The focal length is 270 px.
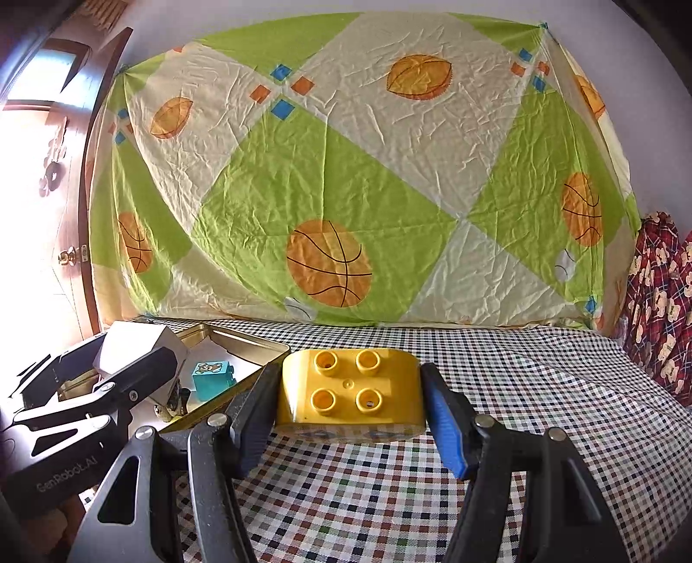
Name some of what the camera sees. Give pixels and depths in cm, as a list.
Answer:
- checked counter (541, 390): 26.5 cm
- yellow brick (350, 396): 8.9 cm

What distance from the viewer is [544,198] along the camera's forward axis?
1.265 feet

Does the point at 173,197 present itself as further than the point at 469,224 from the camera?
Yes

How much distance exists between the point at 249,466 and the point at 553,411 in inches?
12.58

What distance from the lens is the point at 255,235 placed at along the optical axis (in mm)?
465

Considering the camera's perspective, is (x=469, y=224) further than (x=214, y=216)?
No

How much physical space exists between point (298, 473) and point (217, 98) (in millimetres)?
657

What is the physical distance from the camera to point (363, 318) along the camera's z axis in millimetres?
494

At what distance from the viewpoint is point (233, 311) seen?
54.4 centimetres

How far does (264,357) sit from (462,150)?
1.551ft

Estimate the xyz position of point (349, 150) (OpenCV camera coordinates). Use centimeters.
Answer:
(0.0, -25.7, 41.2)

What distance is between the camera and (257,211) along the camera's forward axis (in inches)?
17.84

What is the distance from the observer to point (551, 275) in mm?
416

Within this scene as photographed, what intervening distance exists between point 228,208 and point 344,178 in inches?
9.03

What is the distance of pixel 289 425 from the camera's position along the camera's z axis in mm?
86

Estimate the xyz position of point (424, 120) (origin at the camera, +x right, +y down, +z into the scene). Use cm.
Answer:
(13.5, -31.8, 38.5)

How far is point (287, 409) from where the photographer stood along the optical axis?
0.089 meters

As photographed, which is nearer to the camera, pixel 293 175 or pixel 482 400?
pixel 482 400
